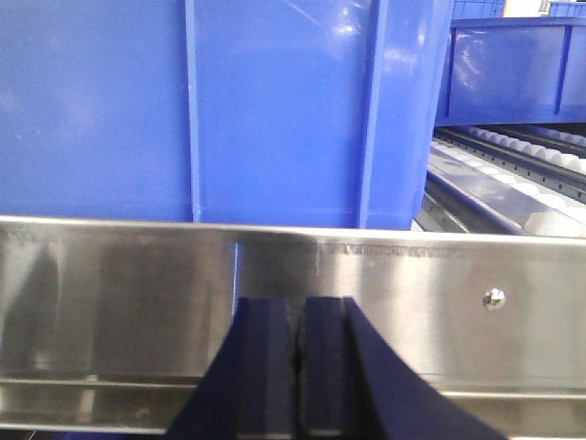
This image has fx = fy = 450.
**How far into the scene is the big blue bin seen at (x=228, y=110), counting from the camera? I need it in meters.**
0.200

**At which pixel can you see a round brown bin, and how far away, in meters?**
not in frame

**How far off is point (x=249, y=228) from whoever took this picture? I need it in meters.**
0.203

